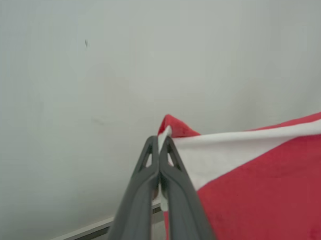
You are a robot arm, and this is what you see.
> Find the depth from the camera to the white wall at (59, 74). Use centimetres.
29.5 centimetres
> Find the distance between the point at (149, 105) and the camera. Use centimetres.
39.7 centimetres
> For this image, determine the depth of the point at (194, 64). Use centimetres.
38.9 centimetres
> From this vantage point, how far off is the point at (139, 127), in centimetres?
41.5 centimetres
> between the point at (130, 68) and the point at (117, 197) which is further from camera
The point at (117, 197)
